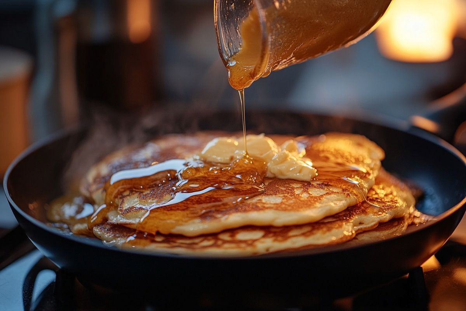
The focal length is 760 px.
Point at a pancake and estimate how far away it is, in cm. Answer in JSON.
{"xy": [289, 236], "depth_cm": 40.0}
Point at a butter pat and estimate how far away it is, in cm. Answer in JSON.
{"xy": [263, 151], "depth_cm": 46.0}
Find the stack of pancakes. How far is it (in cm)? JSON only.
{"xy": [257, 213], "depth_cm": 40.3}
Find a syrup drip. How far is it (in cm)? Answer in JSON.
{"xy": [243, 117], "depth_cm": 46.5}
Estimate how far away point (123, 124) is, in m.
0.598
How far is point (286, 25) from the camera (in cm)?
41.4
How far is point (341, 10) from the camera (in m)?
0.429
